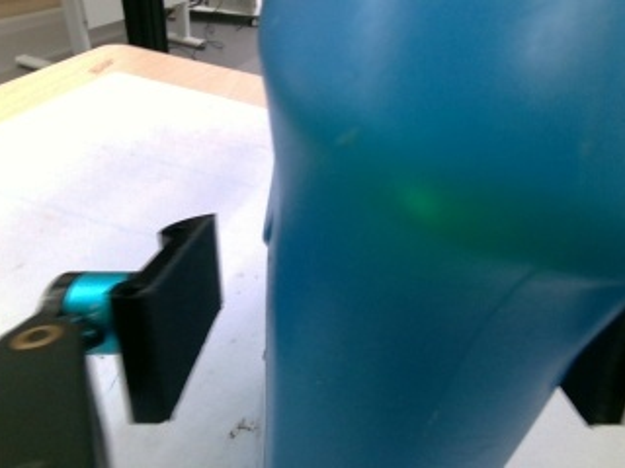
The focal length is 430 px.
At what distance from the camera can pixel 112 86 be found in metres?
0.391

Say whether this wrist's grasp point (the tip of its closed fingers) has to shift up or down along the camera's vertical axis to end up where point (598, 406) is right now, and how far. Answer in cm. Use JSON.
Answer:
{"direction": "down", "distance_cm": 2.3}

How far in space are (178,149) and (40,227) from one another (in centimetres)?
11.5

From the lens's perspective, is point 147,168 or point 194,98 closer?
point 147,168

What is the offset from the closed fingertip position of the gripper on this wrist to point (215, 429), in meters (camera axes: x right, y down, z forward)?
(-0.051, 0.070, 0.055)

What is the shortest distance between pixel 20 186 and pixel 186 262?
0.779 ft

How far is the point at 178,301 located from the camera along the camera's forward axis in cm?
8.4

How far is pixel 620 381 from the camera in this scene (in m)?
0.070

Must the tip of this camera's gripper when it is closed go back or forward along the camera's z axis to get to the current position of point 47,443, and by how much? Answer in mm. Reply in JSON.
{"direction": "back", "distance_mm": 66}

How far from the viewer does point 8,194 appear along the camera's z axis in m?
0.260

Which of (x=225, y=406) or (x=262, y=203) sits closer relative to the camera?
(x=225, y=406)

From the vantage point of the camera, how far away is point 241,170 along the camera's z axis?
31.3 cm

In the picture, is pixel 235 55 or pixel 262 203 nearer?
pixel 262 203

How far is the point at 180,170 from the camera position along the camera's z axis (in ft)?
0.993

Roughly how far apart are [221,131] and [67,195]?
13.3 cm

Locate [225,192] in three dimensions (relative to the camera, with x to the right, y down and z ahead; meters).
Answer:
(-0.059, -0.029, 0.291)

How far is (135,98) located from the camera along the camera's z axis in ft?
1.243

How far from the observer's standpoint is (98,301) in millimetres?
78

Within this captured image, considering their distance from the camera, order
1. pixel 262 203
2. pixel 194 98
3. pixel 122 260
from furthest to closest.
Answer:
1. pixel 194 98
2. pixel 262 203
3. pixel 122 260

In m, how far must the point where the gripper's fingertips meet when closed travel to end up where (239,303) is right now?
0.121

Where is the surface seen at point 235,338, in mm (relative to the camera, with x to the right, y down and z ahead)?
(-37, 50, 202)

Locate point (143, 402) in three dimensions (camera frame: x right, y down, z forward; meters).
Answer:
(-0.030, 0.030, 0.077)

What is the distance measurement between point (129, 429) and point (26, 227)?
0.467 ft

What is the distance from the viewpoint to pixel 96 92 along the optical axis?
379mm

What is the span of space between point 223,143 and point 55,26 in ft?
7.176

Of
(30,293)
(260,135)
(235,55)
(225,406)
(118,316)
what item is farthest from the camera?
(235,55)
